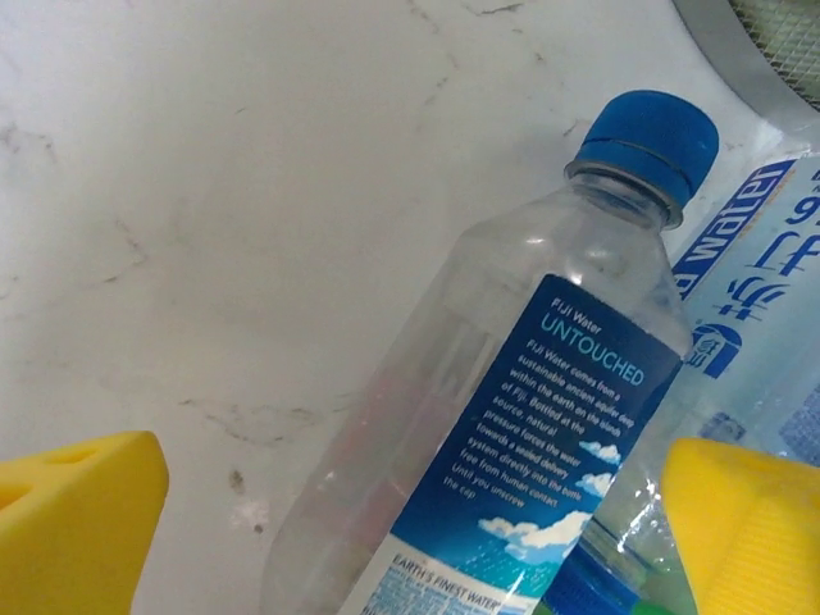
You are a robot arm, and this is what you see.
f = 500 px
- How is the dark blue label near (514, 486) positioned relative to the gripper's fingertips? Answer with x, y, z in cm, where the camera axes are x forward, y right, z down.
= (0.5, 2.0, 0.7)
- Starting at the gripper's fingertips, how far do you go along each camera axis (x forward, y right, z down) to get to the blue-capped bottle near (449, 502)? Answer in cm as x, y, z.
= (0.4, 0.7, 1.0)
